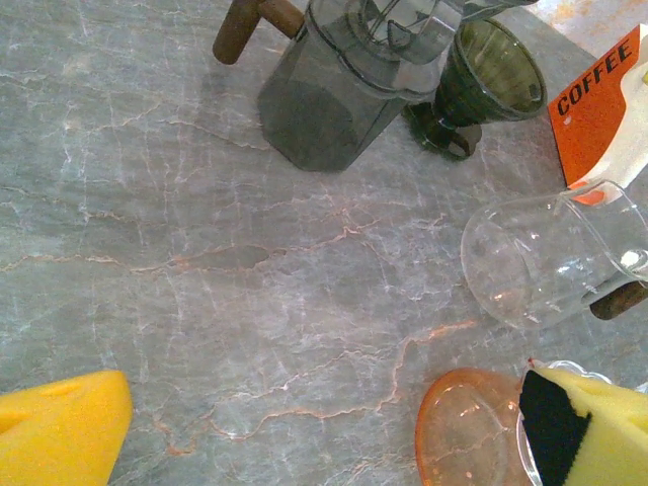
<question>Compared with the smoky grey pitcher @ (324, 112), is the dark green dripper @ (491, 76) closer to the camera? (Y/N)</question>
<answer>N</answer>
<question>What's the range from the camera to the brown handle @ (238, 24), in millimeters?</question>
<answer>The brown handle @ (238, 24) sits about 254 millimeters away.</answer>
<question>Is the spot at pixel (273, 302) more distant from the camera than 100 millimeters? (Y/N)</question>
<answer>Y</answer>
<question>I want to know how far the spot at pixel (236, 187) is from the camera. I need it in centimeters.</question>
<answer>Maybe 27.3 centimeters.</answer>
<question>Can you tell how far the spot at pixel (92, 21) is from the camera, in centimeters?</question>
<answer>Looks like 26.7 centimeters.</answer>
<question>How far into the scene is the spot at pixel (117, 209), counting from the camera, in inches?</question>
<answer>Maybe 9.2 inches.</answer>
